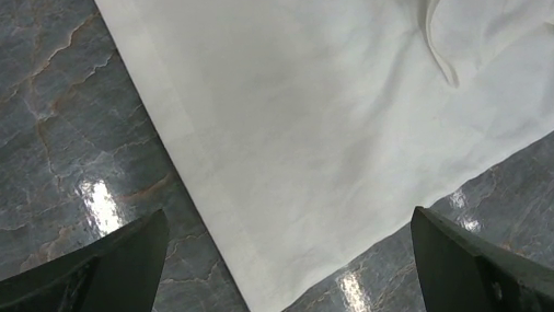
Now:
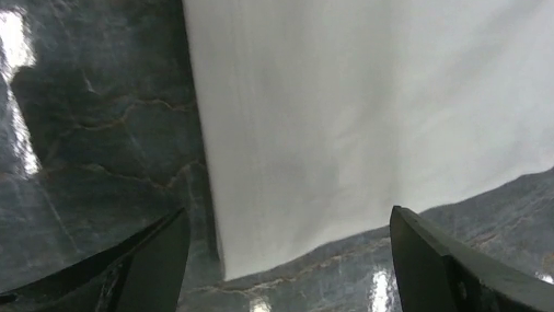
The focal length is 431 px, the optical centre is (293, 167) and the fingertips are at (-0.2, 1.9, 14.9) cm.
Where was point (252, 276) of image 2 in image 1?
out of view
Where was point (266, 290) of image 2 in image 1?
out of view
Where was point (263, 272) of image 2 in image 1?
out of view
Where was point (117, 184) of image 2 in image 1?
[182, 286]
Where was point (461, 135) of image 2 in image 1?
[376, 191]
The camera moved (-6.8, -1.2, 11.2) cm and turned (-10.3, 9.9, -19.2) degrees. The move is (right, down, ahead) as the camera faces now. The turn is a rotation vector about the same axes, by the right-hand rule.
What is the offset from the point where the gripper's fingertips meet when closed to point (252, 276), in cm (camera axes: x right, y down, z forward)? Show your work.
Same point in image 1: out of view, so can't triangulate
Depth ≈ 17.5 cm
Right of the camera = (x − centre x) × depth / focal length = (252 − 293) × 17.5 / 431 = -1.7 cm
Down from the camera = (y − centre y) × depth / focal length = (276 − 167) × 17.5 / 431 = 4.4 cm
Offset = (right, down, depth) − fingertips = (-1.7, 4.4, 17.5) − (-0.2, 1.9, 14.9) = (-1.5, 2.5, 2.6) cm
Would the fingertips close on that exact spot? no
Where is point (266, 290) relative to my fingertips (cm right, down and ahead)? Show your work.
Same point in image 1: out of view, so can't triangulate
Depth ≈ 18.0 cm
Right of the camera = (x − centre x) × depth / focal length = (266 − 293) × 18.0 / 431 = -1.1 cm
Down from the camera = (y − centre y) × depth / focal length = (290 − 167) × 18.0 / 431 = 5.1 cm
Offset = (right, down, depth) − fingertips = (-1.1, 5.1, 18.0) − (-0.2, 1.9, 14.9) = (-0.9, 3.2, 3.1) cm
Would the fingertips close on that exact spot? no
